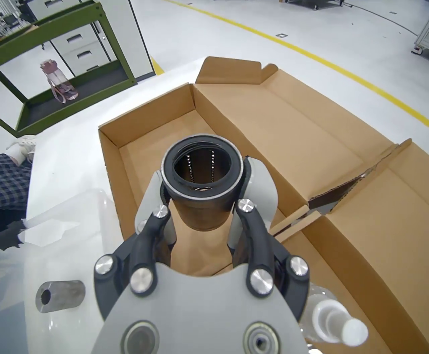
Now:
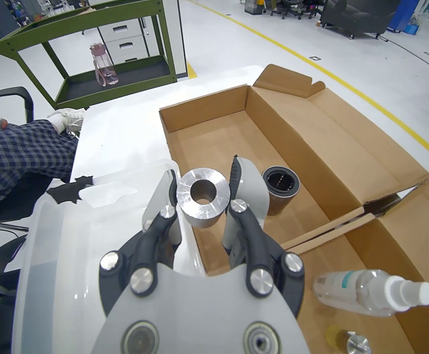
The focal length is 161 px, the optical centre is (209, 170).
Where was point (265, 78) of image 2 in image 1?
[206, 73]
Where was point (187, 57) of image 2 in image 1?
[151, 54]
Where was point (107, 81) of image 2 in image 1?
[66, 97]
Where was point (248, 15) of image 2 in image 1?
[211, 2]
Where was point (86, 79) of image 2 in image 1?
[46, 98]
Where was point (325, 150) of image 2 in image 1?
[270, 143]
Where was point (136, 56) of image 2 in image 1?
[97, 63]
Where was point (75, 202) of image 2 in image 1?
[18, 247]
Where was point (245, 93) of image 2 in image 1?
[190, 91]
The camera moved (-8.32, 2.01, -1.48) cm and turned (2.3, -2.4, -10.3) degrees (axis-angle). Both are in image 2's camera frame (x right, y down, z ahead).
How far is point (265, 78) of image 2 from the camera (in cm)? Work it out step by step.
Match in image 1: (206, 73)
Lens distortion: small
Corrected for the turn = (206, 73) rotated by (-2.3, 2.4, 10.3) degrees = (229, 83)
Shift in x = 229 - 265 = -36 px
Pixels from centre = 229 - 209 = 20 px
Depth = (focal length · move right - pixels from centre · move ahead) / shift = (161 · (-8.32) - 20 · (-1.48)) / (-36) = (-1339.52 - (-29.6)) / (-36) = -1309.92 / (-36) = 36.4 cm
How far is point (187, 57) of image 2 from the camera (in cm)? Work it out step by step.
Match in image 1: (151, 54)
Lens distortion: too large to triangulate
Estimated depth ≈ 212.9 cm
